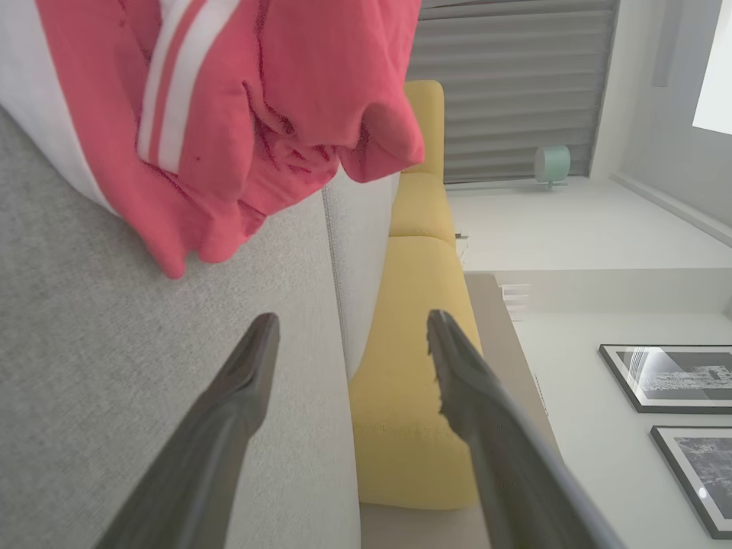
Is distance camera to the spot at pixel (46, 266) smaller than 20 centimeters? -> yes
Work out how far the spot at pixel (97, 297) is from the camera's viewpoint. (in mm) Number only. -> 126
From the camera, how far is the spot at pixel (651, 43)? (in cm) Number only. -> 308.6
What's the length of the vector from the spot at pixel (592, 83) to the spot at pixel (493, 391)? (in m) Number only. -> 4.133
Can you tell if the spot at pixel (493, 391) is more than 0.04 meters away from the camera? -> yes
